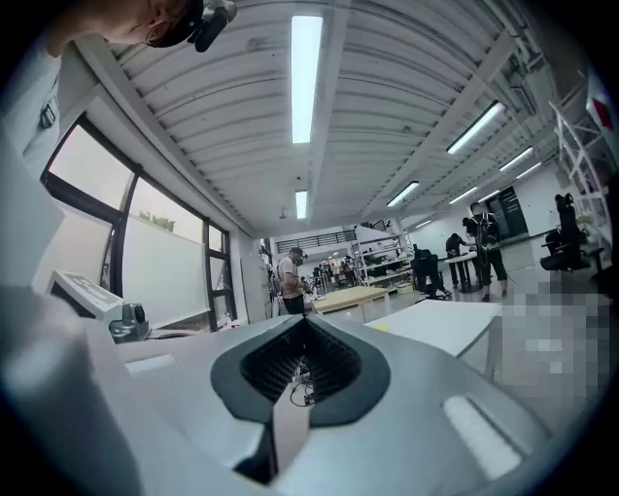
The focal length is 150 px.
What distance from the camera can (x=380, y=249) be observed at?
3.944 meters

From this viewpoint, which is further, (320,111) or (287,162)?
(287,162)

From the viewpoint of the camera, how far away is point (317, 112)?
1159 millimetres

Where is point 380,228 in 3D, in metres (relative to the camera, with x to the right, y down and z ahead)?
(2.261, -0.628, 4.391)

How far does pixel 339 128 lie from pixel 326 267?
3.718m

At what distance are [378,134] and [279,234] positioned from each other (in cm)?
341.3

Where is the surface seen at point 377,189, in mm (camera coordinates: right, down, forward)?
(1597, -1373, 3120)

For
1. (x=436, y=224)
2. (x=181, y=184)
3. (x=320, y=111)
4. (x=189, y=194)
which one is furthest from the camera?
(x=436, y=224)

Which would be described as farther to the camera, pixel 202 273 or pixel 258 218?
pixel 258 218

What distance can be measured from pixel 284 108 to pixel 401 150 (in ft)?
6.430

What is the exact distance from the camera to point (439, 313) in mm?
610

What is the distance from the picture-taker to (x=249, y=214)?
10.632ft

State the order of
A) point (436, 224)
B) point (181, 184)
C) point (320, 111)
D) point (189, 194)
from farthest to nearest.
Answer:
point (436, 224)
point (189, 194)
point (181, 184)
point (320, 111)

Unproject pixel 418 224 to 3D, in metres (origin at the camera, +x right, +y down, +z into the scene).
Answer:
(3.305, -0.705, 3.837)

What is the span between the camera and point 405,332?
588mm

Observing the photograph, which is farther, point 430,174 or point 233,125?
point 430,174

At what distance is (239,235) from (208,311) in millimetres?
1851

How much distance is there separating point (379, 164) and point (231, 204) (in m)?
2.922

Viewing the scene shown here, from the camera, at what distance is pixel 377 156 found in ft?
6.675

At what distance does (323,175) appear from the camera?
2381mm

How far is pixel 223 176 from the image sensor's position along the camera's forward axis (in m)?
1.881

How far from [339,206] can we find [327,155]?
1849 mm

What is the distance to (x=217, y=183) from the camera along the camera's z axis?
1.977 metres
